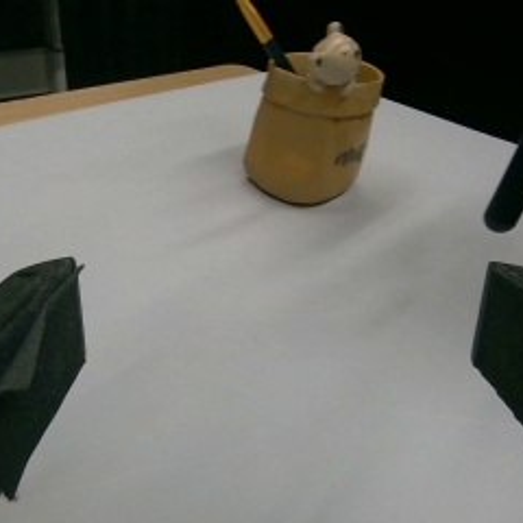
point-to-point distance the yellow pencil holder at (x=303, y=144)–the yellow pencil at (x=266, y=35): 0.065 metres
